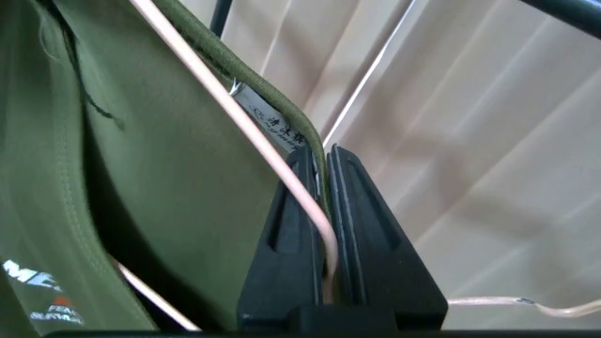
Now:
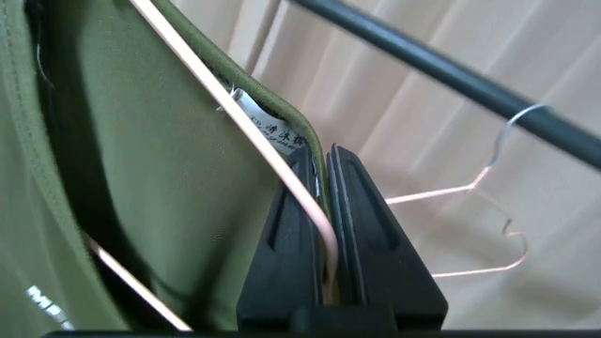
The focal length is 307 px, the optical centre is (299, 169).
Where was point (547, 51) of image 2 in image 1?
out of view
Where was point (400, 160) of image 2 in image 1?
[547, 202]
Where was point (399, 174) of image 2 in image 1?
[541, 219]
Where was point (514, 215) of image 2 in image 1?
out of view
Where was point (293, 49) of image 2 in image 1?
[428, 54]
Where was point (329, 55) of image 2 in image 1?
[476, 65]
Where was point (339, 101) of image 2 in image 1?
[478, 122]
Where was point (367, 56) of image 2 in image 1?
[532, 70]
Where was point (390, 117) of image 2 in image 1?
[545, 149]
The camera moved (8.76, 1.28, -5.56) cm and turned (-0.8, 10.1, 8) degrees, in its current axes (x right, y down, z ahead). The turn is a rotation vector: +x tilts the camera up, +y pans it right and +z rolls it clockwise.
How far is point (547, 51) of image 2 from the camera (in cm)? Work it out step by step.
In image 1: out of view, so can't triangulate
Depth by eye ≈ 37.8 cm
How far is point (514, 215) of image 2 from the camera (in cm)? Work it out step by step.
In image 1: out of view, so can't triangulate
Depth by eye ≈ 48.4 cm
